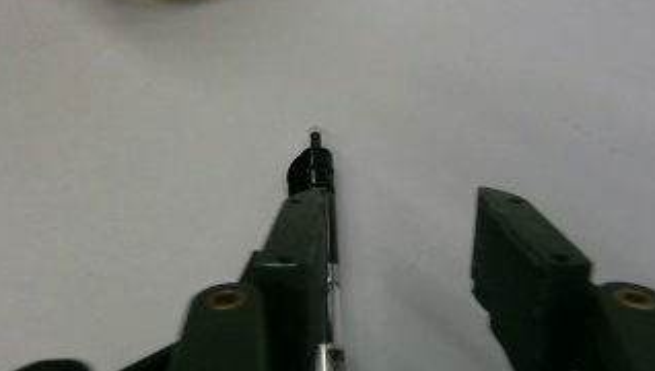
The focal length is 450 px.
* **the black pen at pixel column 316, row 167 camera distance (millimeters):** 155
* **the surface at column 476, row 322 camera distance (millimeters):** 129
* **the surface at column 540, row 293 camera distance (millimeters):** 67
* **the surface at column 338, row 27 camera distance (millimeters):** 199
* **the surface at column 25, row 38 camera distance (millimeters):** 215
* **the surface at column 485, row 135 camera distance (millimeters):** 163
